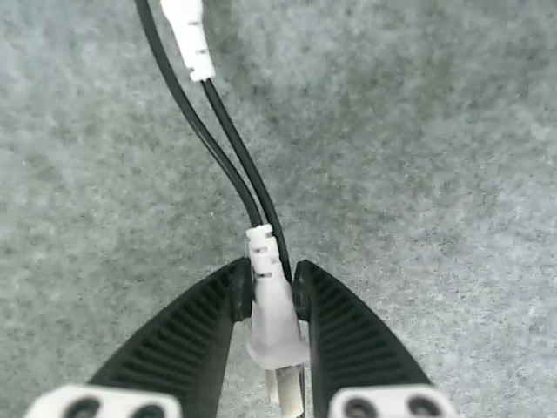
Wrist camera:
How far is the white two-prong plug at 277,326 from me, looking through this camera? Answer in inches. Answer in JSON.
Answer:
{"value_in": 4.9}
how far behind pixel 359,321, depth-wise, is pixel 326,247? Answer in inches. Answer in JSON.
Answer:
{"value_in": 2.2}
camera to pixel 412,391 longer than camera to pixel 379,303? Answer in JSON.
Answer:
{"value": false}
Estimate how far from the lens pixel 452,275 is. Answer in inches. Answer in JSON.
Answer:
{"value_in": 6.5}
